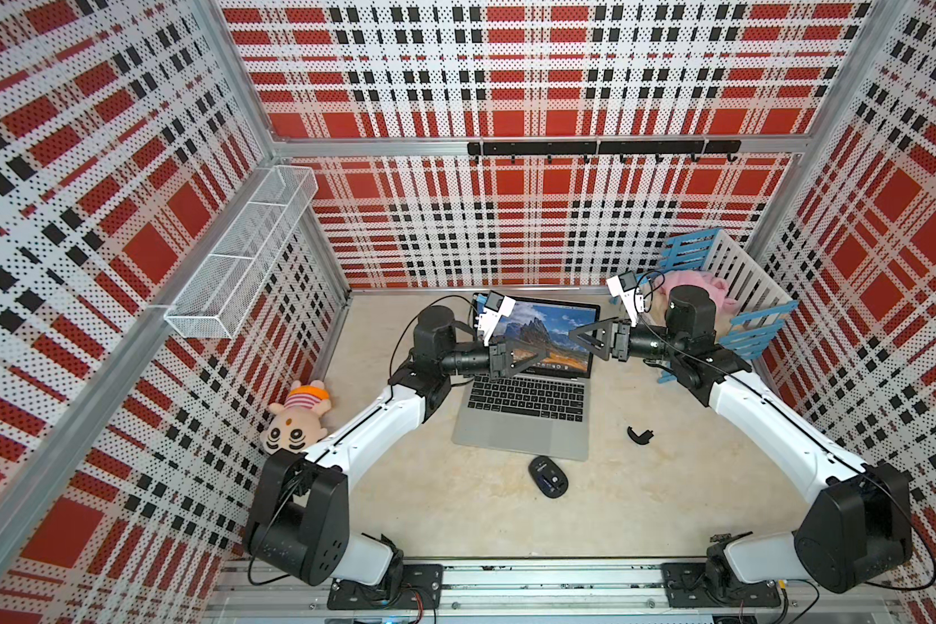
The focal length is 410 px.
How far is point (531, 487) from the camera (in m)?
0.87
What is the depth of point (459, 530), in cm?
81.9
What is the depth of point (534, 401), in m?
0.99
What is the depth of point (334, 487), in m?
0.42
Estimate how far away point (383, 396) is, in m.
0.58
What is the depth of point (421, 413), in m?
0.60
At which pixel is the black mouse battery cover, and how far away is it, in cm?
(643, 438), 93.7 cm
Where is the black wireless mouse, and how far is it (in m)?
(549, 476), 0.852 m
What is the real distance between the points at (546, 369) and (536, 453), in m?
0.21
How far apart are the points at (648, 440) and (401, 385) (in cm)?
58.9
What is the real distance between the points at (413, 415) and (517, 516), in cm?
38.2
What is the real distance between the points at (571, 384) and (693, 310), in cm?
47.8
